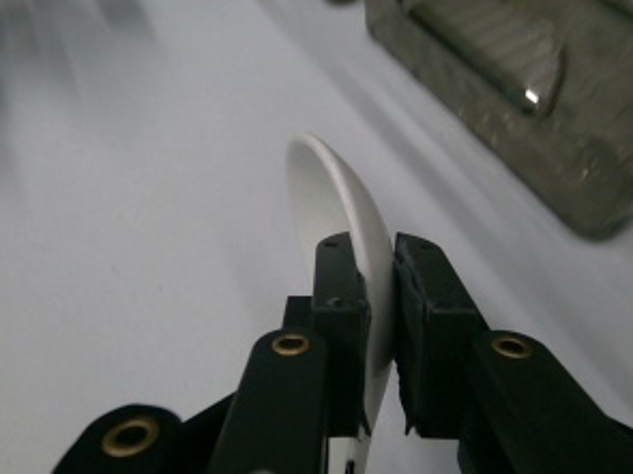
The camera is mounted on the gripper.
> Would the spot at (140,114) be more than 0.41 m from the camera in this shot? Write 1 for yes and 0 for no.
0
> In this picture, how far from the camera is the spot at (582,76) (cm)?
Roughly 12 cm from the viewpoint.
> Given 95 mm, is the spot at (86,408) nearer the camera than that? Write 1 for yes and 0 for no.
0
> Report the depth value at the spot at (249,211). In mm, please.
I'd say 185 mm.
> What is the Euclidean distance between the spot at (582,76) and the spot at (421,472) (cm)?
My estimate is 12 cm.
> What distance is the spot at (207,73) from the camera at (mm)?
Roughly 233 mm.
